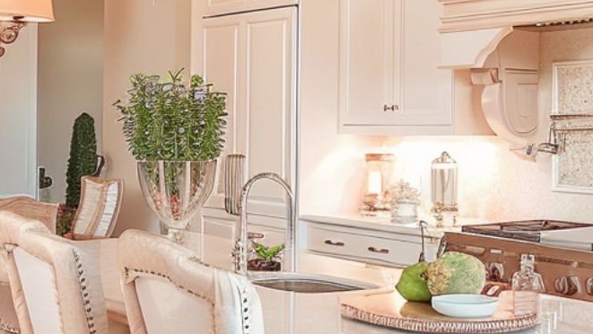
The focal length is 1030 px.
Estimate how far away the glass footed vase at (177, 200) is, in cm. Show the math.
Edges: (177, 161), (177, 241)
Real span ≈ 24.8 cm
Apparent span = 241 - 161 = 80 px
Depth = focal length × real span / apparent span = 1030 × 24.8 / 80 = 319.3 cm
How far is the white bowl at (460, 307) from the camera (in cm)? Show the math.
Edges: (430, 304), (499, 304)
Real span ≈ 15.9 cm
Apparent span = 499 - 430 = 69 px
Depth = focal length × real span / apparent span = 1030 × 15.9 / 69 = 237.3 cm
